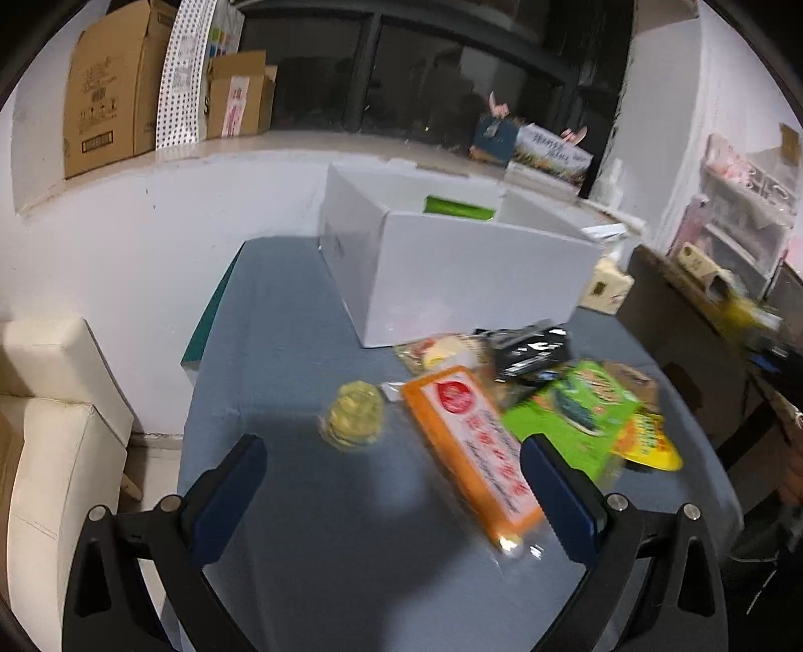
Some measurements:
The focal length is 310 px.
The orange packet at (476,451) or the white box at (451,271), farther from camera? the white box
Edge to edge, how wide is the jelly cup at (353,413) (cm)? 3.6 centimeters
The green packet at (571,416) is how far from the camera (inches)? 7.7 inches
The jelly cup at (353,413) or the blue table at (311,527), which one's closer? the blue table
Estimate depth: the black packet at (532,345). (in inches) 8.8 inches
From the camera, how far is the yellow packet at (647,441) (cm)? 20.6 centimeters
